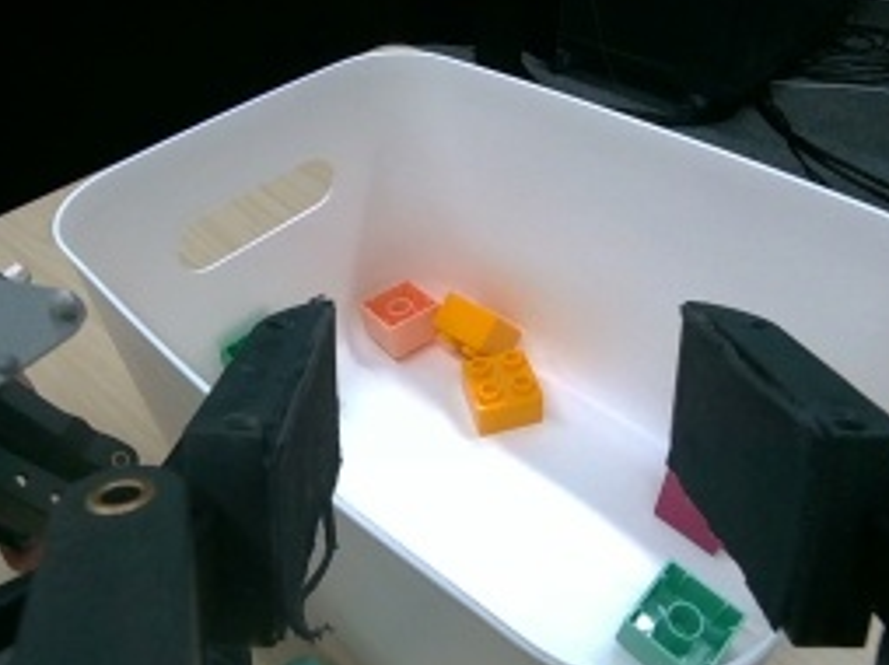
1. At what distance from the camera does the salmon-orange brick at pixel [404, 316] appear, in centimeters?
About 39 centimeters.
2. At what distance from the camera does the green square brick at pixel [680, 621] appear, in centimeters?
About 27 centimeters.
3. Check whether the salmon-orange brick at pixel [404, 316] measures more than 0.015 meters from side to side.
Yes.
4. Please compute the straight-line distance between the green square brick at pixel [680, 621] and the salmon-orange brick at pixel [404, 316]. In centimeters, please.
About 19 centimeters.
